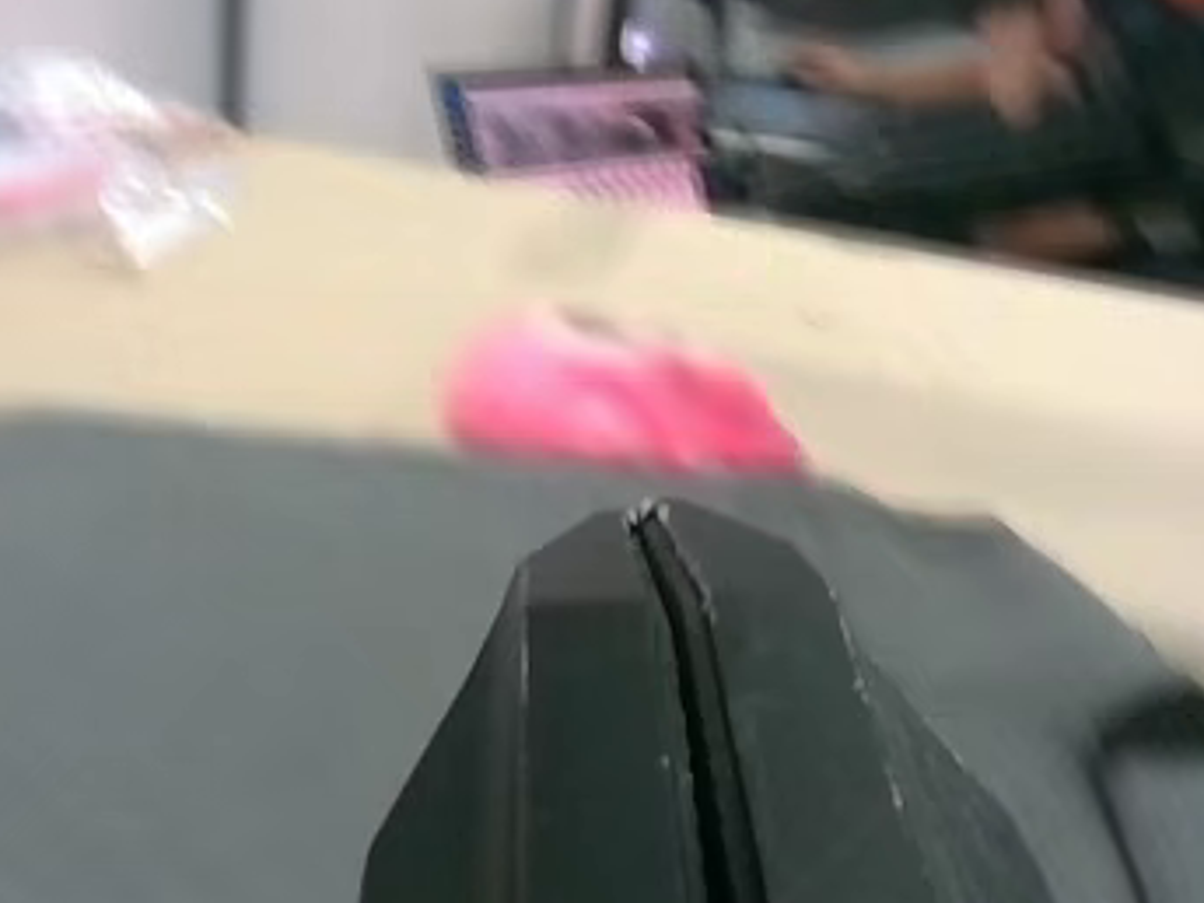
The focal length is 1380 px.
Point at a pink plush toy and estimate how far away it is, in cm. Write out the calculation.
Location: (561, 386)
Edge pixels: (451, 377), (771, 408)
Apparent size = √((771 - 451)² + (408 - 377)²) = 321 px
Physical size ≈ 10.0 cm
Distance = focal length · physical size / apparent size = 1380 · 10.0 / 321 = 43.0 cm
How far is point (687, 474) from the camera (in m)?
0.390
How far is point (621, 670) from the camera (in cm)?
7.1
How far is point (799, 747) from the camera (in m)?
0.066
